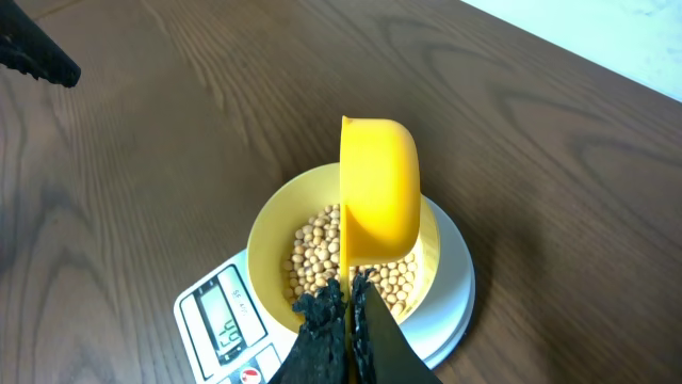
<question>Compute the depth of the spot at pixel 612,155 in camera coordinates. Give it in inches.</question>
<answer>12.1 in</answer>
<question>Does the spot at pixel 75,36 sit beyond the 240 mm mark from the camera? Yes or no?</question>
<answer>yes</answer>
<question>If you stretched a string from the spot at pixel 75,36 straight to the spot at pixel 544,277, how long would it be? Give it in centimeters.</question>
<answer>77.4 cm</answer>
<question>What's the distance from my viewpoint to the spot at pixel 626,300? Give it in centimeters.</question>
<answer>24.4 cm</answer>
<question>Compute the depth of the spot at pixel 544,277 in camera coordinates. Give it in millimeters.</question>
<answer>260 mm</answer>
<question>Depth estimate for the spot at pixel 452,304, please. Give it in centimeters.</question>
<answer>22.5 cm</answer>
